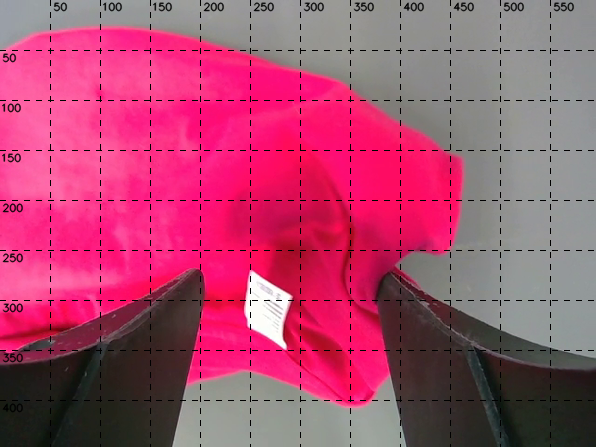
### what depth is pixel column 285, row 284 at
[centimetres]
17.7 cm

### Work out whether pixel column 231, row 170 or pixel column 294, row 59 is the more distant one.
pixel column 294, row 59

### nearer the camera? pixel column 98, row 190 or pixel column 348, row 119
pixel column 348, row 119

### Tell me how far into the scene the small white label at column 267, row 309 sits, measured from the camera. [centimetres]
18.3 cm

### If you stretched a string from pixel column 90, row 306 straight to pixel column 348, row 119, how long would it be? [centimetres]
17.0 cm

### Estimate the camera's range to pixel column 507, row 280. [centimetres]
20.7 cm

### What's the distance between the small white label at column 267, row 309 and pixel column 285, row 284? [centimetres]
1.7 cm

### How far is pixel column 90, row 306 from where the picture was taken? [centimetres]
20.0 cm

